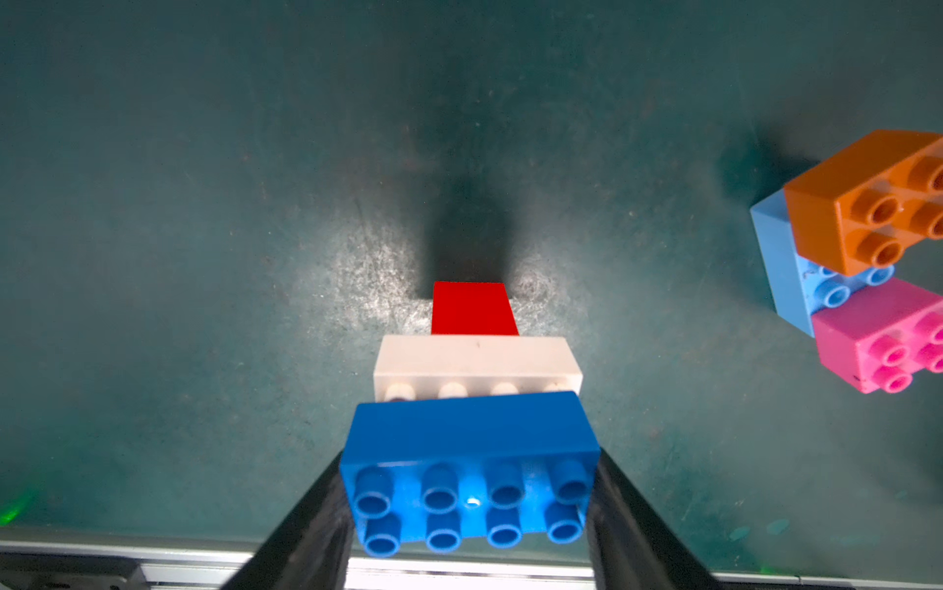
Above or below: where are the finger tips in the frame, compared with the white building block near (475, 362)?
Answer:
below
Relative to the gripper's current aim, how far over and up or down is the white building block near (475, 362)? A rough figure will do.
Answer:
right: 0 cm and up: 2 cm
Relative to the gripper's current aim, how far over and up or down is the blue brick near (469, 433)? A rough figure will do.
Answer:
right: 0 cm and up: 2 cm
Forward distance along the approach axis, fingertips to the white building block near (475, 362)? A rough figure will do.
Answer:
2 cm
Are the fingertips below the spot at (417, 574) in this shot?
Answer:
no
